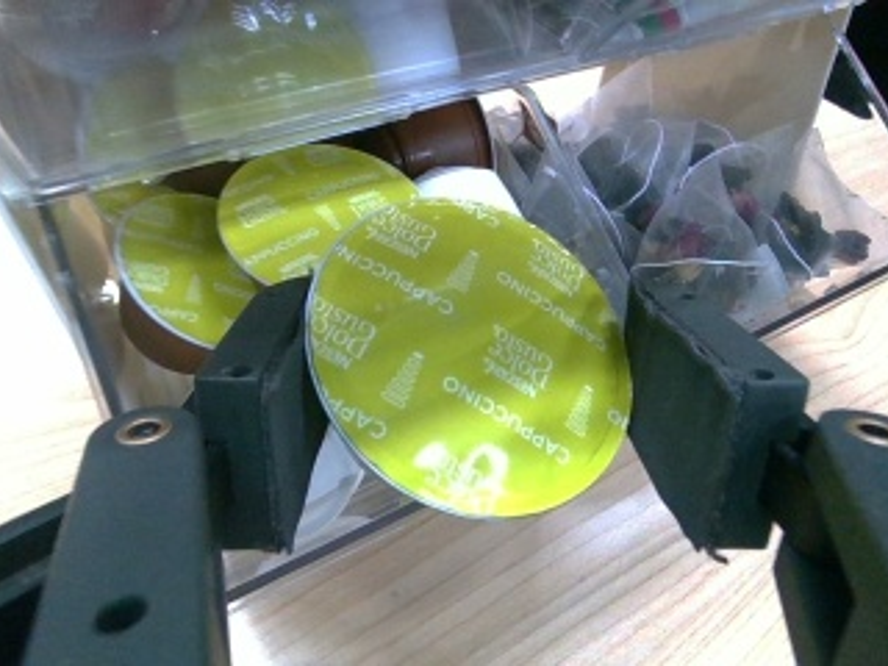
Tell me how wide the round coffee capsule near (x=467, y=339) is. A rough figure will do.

That'd be about 5 cm.

